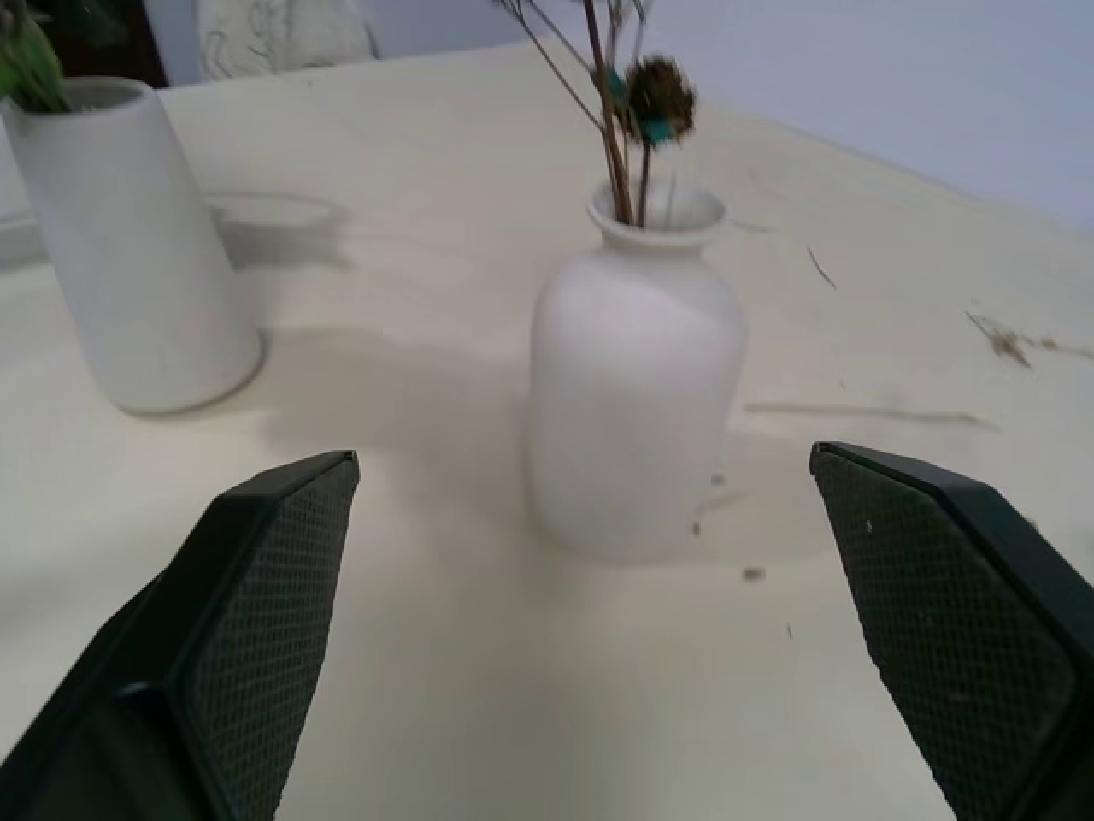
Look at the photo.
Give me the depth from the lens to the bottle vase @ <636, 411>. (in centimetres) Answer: I'd estimate 23.1 cm.
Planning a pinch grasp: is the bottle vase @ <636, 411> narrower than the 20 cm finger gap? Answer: Yep.
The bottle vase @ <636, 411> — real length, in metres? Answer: Roughly 0.138 m.
